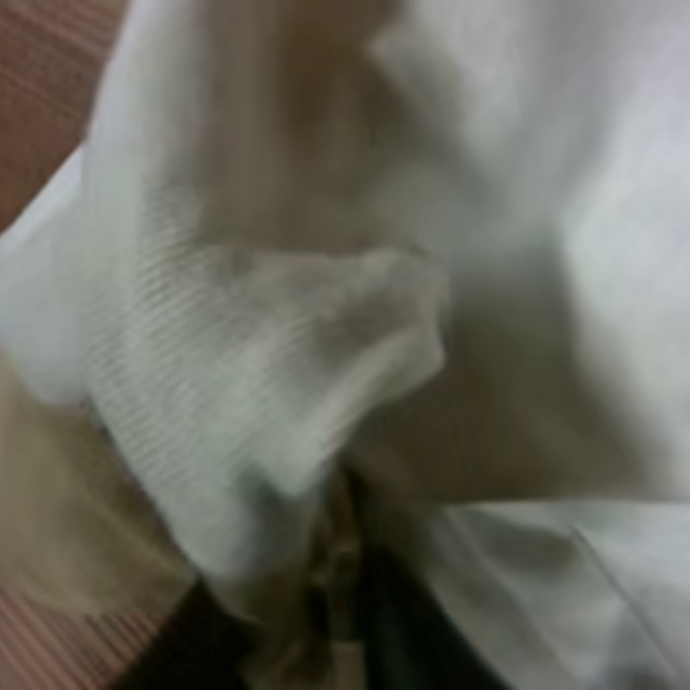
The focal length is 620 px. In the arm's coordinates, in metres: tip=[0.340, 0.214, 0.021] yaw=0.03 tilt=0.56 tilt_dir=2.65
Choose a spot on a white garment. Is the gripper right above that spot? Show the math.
White garment: at (639, 169)
Where the gripper would land: (403, 492)
Gap right in the image ≈ 0.038 m
Gap up in the image ≈ 0.062 m
Image right, in the arm's axes = (cos(yaw), sin(yaw)) = (cos(0.03), sin(0.03)) = (1.000, 0.030)
Image up, in the arm's axes = (-sin(yaw), cos(yaw)) = (-0.030, 1.000)
Move = gap right · image right + gap up · image up = 0.038 · (1.000, 0.030) + 0.062 · (-0.030, 1.000) = (0.036, 0.063) m
New position = tip + move = (0.340, 0.214) + (0.036, 0.063) = (0.376, 0.277) m
Length of the move = √(0.036² + 0.063²) = 0.073 m
Lined up (within 0.02 m)? 0.073 ≥ 0.02, so no
